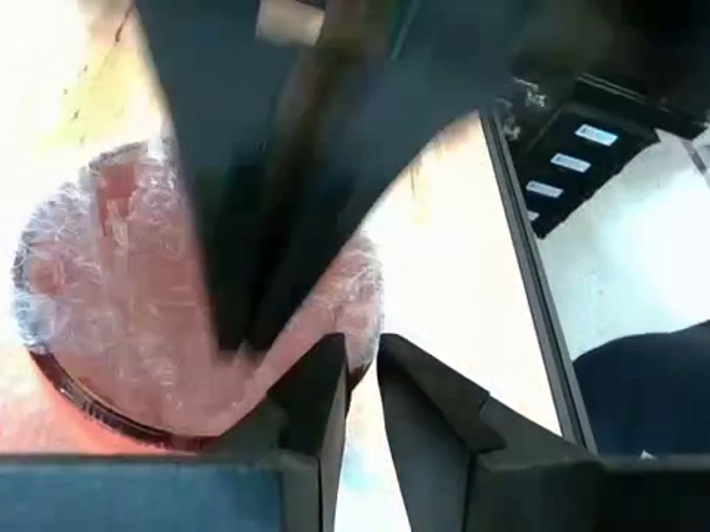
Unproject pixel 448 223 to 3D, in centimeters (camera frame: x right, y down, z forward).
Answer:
(6.7, -3.0, 35.3)

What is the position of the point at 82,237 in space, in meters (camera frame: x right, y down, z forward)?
(-0.071, -0.008, 0.120)

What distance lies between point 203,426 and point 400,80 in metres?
0.090

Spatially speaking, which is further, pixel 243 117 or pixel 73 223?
pixel 73 223

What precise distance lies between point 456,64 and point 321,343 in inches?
2.25

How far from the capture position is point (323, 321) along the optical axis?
0.122 m

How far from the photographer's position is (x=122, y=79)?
0.312 m

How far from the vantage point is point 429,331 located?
28.8 centimetres

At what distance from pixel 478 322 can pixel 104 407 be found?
24.0 centimetres

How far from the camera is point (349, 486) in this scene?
0.713 feet

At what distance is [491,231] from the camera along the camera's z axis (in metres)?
0.365

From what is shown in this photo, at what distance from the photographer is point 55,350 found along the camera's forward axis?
0.109 m

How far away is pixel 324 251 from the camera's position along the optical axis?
0.319 ft

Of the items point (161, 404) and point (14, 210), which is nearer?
point (161, 404)

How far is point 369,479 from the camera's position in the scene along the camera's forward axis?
0.731 ft

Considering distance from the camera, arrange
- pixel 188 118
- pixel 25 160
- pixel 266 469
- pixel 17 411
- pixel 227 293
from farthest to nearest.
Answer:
pixel 25 160 → pixel 17 411 → pixel 227 293 → pixel 188 118 → pixel 266 469

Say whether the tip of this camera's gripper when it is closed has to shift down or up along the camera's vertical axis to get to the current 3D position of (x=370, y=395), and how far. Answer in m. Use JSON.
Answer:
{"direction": "down", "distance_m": 0.047}

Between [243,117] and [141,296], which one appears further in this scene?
[141,296]

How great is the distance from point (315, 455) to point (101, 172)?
10.7 centimetres

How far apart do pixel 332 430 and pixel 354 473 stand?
6.64 inches

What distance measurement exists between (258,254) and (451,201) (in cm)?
29.5

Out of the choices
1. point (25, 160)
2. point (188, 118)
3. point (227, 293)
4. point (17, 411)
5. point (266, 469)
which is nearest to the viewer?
point (266, 469)

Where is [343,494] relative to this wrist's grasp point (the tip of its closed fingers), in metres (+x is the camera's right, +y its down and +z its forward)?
(-0.007, 0.083, 0.105)

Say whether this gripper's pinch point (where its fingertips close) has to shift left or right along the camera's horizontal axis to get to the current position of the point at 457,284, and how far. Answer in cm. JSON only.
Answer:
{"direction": "right", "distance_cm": 6.5}

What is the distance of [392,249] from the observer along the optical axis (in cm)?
31.7

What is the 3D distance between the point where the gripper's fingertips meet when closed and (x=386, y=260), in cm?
20.1

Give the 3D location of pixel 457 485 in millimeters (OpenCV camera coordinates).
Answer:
(14, 29, 64)
